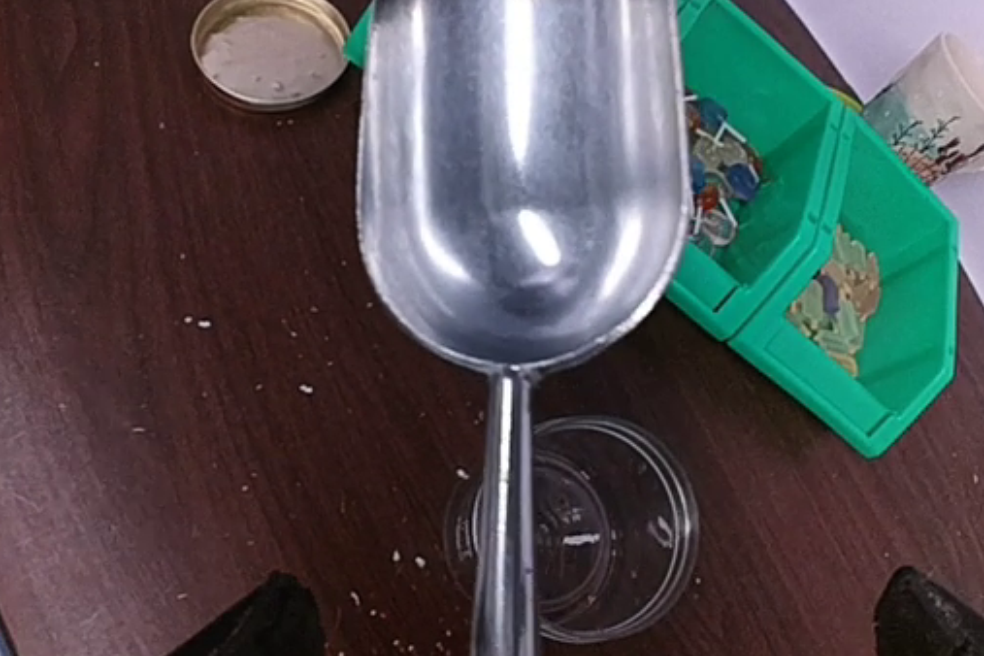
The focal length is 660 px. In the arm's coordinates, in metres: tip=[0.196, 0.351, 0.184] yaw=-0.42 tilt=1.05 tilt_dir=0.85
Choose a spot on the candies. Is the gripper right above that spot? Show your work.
Candies: pixel (722, 169)
Spot straight below the gripper: (395, 625)
Offset right in the picture ≈ 0.166 m
Offset up in the picture ≈ 0.264 m
Picture right, in the arm's axes = (cos(yaw), sin(yaw)) = (cos(-0.42), sin(-0.42)) = (0.913, -0.408)
Picture up, in the arm's axes = (-sin(yaw), cos(yaw)) = (0.408, 0.913)
Move = offset right × picture right + offset up × picture up = 0.166 × (0.913, -0.408) + 0.264 × (0.408, 0.913) = (0.259, 0.173) m
Goal = tip + move = (0.196, 0.351) + (0.259, 0.173) = (0.455, 0.524) m
Distance to move = √(0.259² + 0.173²) = 0.311 m
Lined up (within 0.02 m)? 0.311 ≥ 0.02, so no
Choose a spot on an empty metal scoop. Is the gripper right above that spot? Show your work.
Empty metal scoop: pixel (509, 156)
Spot straight below the gripper: (395, 625)
Offset right in the picture ≈ -0.019 m, ignoring height (the point only appears right of the landing spot because of the viewpoint)
Offset up in the picture ≈ 0.086 m
Picture right, in the arm's axes = (cos(yaw), sin(yaw)) = (cos(-0.42), sin(-0.42)) = (0.913, -0.408)
Picture up, in the arm's axes = (-sin(yaw), cos(yaw)) = (0.408, 0.913)
Move = offset right × picture right + offset up × picture up = -0.019 × (0.913, -0.408) + 0.086 × (0.408, 0.913) = (0.018, 0.086) m
Goal = tip + move = (0.196, 0.351) + (0.018, 0.086) = (0.214, 0.437) m
Distance to move = √(0.018² + 0.086²) = 0.088 m
Lined up (within 0.02 m)? 0.088 ≥ 0.02, so no
